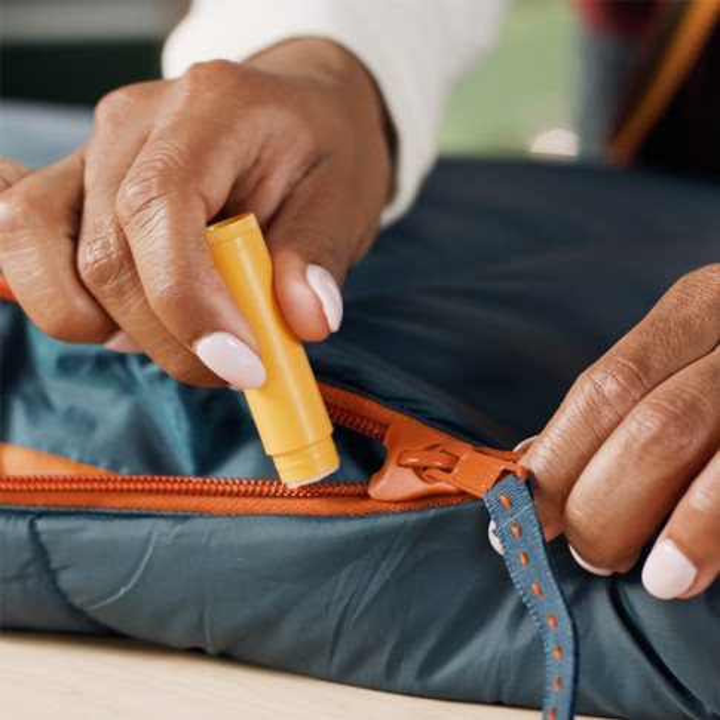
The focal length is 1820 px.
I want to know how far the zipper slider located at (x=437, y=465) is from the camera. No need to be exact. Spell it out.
forty centimetres
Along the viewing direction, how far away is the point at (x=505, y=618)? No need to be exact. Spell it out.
forty-one centimetres
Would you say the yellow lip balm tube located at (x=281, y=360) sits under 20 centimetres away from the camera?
nope
